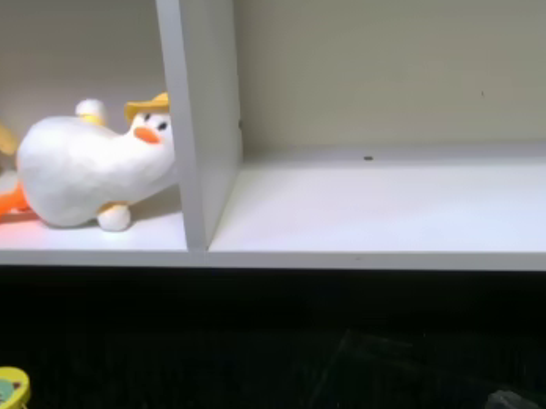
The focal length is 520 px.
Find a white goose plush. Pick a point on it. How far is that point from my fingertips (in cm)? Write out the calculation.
Where the fingertips would meet: at (235, 394), depth ≈ 9.9 cm
White goose plush: at (91, 170), depth ≈ 33.3 cm
Ahead = object depth − fingertip depth = 33.3 − 9.9 = 23.4 cm
Right of the fingertips ≈ -9.3 cm
Down from the fingertips ≈ -7.4 cm
Distance = √(ahead² + right² + down²) = √(23.4² + (-9.3)² + (-7.4)²) = 26.2 cm
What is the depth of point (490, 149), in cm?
42.9
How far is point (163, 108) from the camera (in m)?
0.345
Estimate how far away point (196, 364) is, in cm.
35.9
